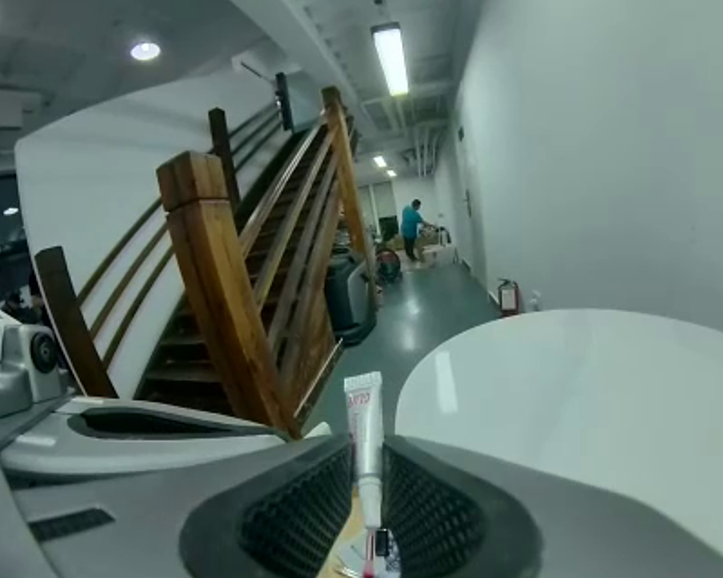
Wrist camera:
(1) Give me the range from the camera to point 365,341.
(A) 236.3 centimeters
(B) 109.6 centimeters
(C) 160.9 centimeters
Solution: (A) 236.3 centimeters
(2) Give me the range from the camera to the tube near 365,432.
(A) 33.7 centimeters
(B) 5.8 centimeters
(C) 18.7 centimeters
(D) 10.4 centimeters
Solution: (D) 10.4 centimeters
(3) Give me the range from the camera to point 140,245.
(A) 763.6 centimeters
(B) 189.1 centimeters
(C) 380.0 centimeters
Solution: (B) 189.1 centimeters
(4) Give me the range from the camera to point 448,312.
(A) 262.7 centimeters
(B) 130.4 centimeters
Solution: (A) 262.7 centimeters
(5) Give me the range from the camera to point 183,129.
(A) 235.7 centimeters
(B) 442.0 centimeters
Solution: (A) 235.7 centimeters
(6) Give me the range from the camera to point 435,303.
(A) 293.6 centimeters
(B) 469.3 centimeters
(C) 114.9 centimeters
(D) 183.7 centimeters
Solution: (A) 293.6 centimeters
